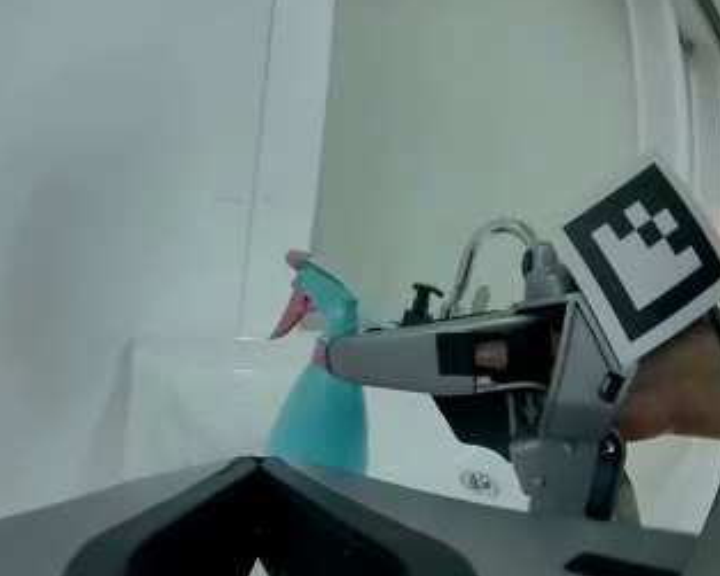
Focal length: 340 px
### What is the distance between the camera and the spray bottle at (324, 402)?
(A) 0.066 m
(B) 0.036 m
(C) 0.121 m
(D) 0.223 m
(D)

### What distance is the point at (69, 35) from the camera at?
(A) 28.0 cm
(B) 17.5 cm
(A)

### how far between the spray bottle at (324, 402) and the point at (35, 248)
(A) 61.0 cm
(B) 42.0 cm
(B)

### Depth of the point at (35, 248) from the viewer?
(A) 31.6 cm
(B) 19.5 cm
(A)

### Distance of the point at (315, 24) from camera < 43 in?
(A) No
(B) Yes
(B)

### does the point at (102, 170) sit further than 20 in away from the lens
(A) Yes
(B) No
(B)

